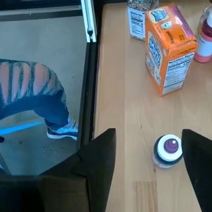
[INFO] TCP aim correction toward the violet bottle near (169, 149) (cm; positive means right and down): (3, 6)
